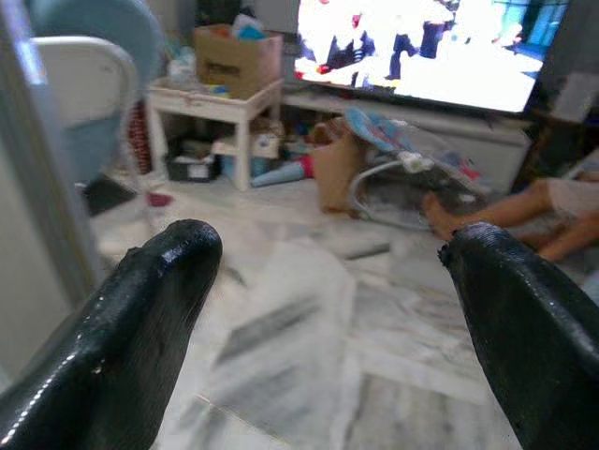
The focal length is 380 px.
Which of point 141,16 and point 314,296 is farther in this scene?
point 314,296

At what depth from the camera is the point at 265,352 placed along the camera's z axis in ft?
3.296

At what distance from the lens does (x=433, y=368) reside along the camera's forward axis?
0.998 m

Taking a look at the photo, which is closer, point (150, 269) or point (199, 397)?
point (150, 269)

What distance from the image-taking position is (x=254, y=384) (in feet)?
3.034

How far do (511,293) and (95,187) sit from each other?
94.5 cm

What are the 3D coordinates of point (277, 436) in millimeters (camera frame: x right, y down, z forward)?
(-48, 469, 832)

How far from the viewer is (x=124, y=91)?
0.776 m

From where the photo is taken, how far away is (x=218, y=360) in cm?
97.4

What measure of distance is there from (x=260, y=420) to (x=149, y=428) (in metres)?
0.887

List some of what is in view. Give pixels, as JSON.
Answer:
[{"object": "cardboard box", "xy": [235, 56]}]

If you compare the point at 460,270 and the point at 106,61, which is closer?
the point at 460,270

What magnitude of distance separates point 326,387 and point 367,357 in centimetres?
14.7

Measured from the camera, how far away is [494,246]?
0.276 ft

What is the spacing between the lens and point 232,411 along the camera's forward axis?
87.0cm

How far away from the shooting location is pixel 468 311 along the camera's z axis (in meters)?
0.092

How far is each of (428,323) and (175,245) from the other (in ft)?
3.810

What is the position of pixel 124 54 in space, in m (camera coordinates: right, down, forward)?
(-0.328, -0.312, 0.710)
